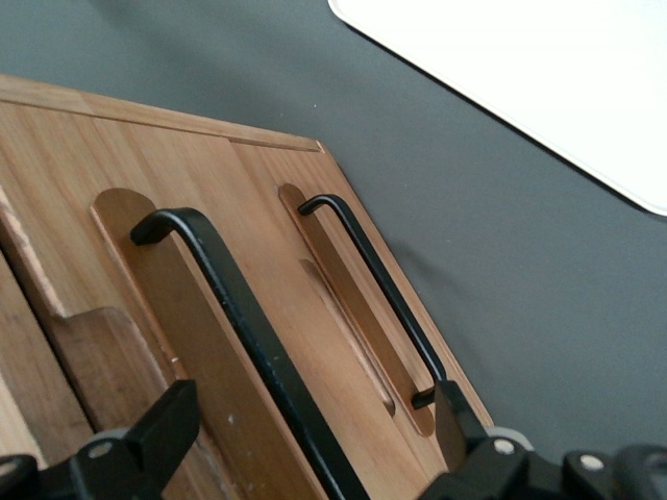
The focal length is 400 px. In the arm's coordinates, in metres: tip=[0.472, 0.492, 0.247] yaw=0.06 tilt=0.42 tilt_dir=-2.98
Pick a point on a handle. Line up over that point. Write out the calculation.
Handle: pixel (331, 468)
Spot straight below the gripper: (313, 388)
Offset right in the picture ≈ 0.015 m
Offset up in the picture ≈ -0.018 m
Picture right, in the arm's axes = (cos(yaw), sin(yaw)) = (cos(0.06), sin(0.06)) = (0.998, 0.060)
Picture up, in the arm's axes = (-sin(yaw), cos(yaw)) = (-0.060, 0.998)
Move = offset right · picture right + offset up · picture up = 0.015 · (0.998, 0.060) + (-0.018) · (-0.060, 0.998) = (0.016, -0.017) m
New position = tip + move = (0.472, 0.492) + (0.016, -0.017) = (0.488, 0.475) m
Length of the move = √(0.016² + (-0.017)²) = 0.023 m
Lined up before the move (within 0.02 m)? 0.023 ≥ 0.02, so no
